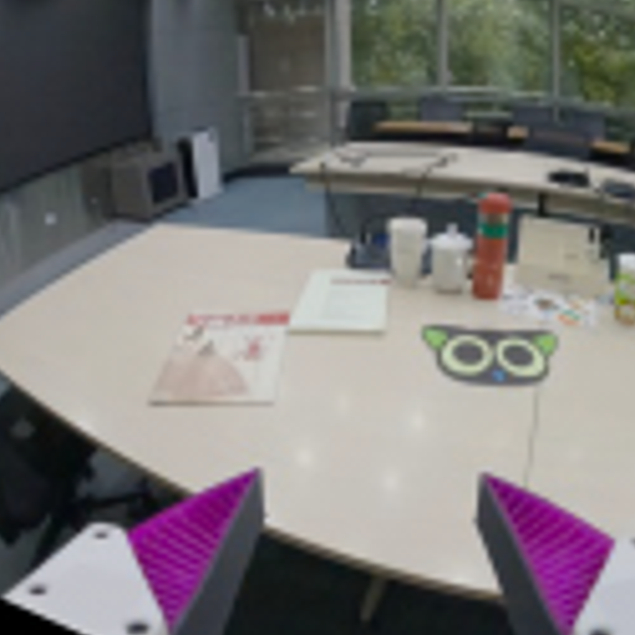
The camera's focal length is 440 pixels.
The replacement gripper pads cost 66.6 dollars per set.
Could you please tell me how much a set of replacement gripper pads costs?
66.6 dollars
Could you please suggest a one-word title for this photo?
Workspace
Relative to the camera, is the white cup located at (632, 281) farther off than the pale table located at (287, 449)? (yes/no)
Yes
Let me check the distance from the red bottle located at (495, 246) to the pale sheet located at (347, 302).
32.1 centimetres
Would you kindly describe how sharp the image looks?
Blurry and low-resolution.
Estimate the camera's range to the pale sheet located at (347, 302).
91.0 centimetres
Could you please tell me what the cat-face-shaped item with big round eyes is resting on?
It is resting on the pale table.
